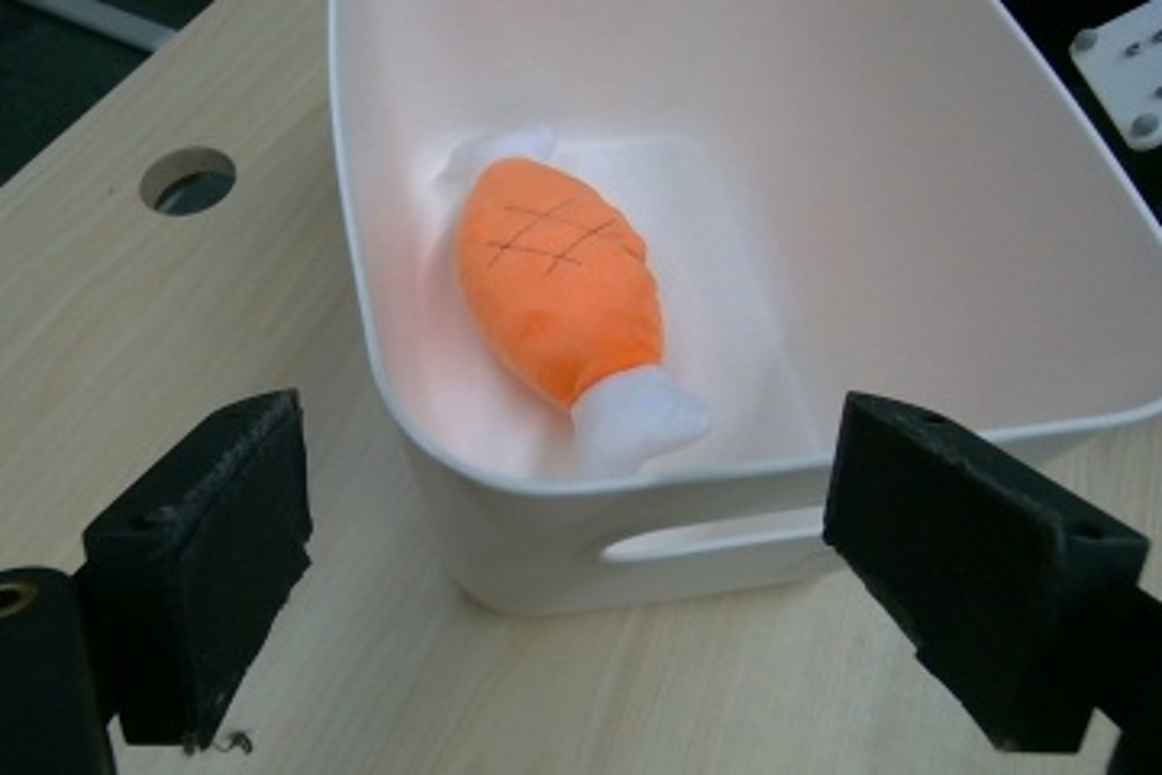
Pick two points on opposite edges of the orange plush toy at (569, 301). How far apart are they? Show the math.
Actual size: about 7.1 cm
Edges: (485, 332), (649, 272)
Size in the image = sqrt((649 - 485)^2 + (332 - 272)^2) = 175 px
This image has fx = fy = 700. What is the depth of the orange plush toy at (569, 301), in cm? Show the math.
Distance = focal length * actual size / size in the image = 700 * 7.1 / 175 = 28.4 cm
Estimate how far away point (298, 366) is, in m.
0.31
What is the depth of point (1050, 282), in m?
0.19
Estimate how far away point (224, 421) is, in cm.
8.6
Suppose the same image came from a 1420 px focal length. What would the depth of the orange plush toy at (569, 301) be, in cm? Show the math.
Distance = focal length * actual size / size in the image = 1420 * 7.1 / 175 = 57.6 cm
